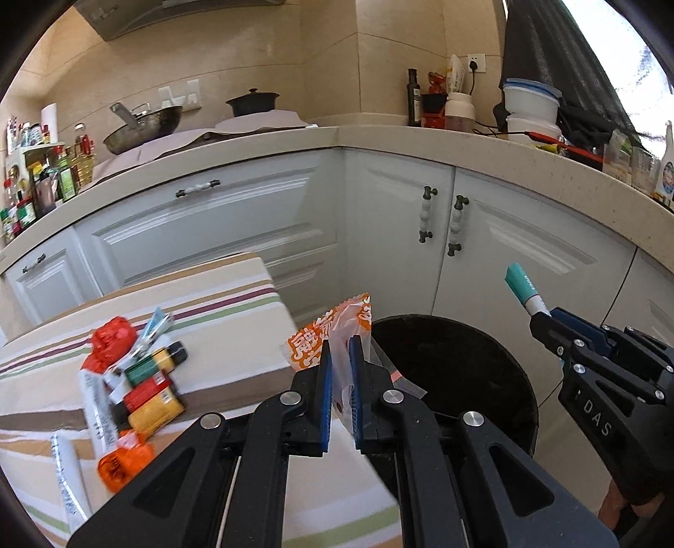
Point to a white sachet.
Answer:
(67,476)

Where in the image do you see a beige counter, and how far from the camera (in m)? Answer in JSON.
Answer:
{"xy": [463, 143], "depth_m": 0.331}

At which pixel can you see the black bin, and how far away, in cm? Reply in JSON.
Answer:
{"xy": [484, 379], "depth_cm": 30.9}

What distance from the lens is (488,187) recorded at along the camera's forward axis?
0.352 m

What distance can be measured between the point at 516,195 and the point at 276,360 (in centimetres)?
39.2

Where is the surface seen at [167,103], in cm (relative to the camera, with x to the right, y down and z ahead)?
(-70.0, -72.7, 66.9)

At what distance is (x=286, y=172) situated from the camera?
64.6 centimetres

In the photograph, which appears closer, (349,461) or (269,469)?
(269,469)

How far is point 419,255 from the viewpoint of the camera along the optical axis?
0.563 m

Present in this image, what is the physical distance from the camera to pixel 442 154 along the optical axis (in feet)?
1.249

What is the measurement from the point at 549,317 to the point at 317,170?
27.23 inches

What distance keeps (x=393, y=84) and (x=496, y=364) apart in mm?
893

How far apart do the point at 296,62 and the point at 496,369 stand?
1.365 meters

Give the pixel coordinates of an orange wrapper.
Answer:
(124, 461)

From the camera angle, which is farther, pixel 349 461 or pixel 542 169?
pixel 542 169

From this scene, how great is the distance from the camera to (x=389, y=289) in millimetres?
718

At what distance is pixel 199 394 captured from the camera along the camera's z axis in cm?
18.1

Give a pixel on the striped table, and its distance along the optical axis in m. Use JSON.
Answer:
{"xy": [236, 303], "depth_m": 0.285}

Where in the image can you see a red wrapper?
(111, 341)

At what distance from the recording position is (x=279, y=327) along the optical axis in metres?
0.250

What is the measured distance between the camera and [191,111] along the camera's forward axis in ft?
2.589

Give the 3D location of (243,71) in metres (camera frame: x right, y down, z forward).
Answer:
(-0.431, -0.943, 0.796)

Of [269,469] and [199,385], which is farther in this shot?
[199,385]
